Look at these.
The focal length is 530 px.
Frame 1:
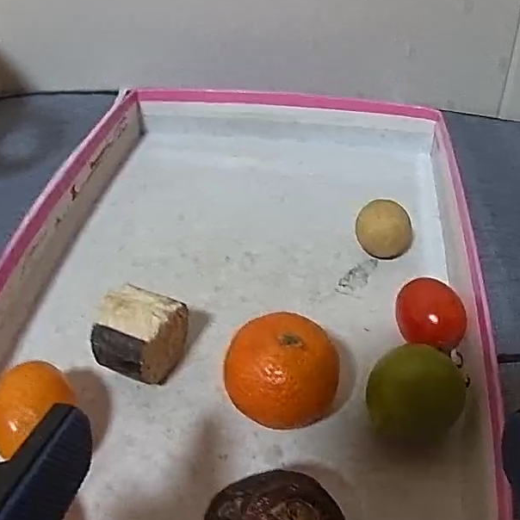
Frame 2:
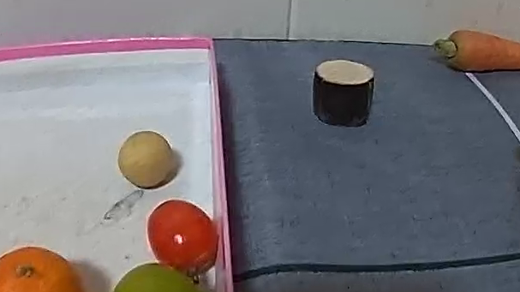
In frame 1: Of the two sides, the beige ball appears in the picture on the right.
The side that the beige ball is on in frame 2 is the left.
